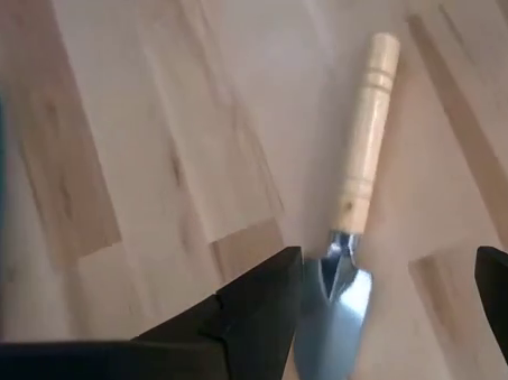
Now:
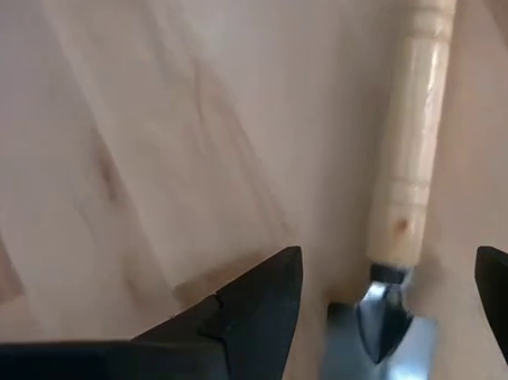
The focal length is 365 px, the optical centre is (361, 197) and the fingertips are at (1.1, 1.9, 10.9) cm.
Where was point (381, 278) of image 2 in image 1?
[336, 240]
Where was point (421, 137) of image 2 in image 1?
[365, 151]
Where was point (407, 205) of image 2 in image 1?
[353, 193]
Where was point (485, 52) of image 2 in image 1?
[419, 97]
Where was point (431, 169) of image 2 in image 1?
[374, 171]
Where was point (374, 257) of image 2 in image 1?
[332, 227]
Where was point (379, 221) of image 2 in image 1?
[336, 203]
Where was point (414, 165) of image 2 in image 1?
[360, 168]
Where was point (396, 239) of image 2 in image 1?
[344, 215]
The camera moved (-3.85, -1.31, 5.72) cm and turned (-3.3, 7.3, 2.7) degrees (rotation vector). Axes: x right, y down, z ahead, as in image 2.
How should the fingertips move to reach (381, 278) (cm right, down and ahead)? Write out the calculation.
In image 1: (336, 240)
Lens distortion: small
Corrected for the turn = (336, 240) rotated by (3.3, -7.3, -2.7) degrees = (290, 222)
Shift in x = 290 - 381 = -91 px
Pixels from centre = 290 - 361 = -71 px
Depth = (focal length * move right - pixels from centre * move ahead) / shift = (365 * (-3.85) - (-71) * 5.72) / (-91) = (-1405.25 - (-406.12)) / (-91) = -999.13 / (-91) = 11.0 cm
Right of the camera = (x - centre x) * depth / focal length = (381 - 361) * 11.0 / 365 = 0.6 cm
Down from the camera = (y - centre y) * depth / focal length = (278 - 197) * 11.0 / 365 = 2.4 cm
From the fingertips = (right, down, depth) - fingertips = (0.6, 2.4, 11.0) - (1.1, 1.9, 10.9) = (-0.5, 0.5, 0.1) cm
Is that point where the fingertips would close? yes
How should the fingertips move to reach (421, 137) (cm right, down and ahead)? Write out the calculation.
In image 1: (365, 151)
Lens distortion: small
Corrected for the turn = (365, 151) rotated by (3.3, -7.3, -2.7) degrees = (315, 130)
Shift in x = 315 - 421 = -106 px
Pixels from centre = 315 - 361 = -46 px
Depth = (focal length * move right - pixels from centre * move ahead) / shift = (365 * (-3.85) - (-46) * 5.72) / (-106) = (-1405.25 - (-263.12)) / (-106) = -1142.13 / (-106) = 10.8 cm
Right of the camera = (x - centre x) * depth / focal length = (421 - 361) * 10.8 / 365 = 1.8 cm
Down from the camera = (y - centre y) * depth / focal length = (137 - 197) * 10.8 / 365 = -1.8 cm
From the fingertips = (right, down, depth) - fingertips = (1.8, -1.8, 10.8) - (1.1, 1.9, 10.9) = (0.7, -3.7, -0.1) cm
Is that point where the fingertips would close? no
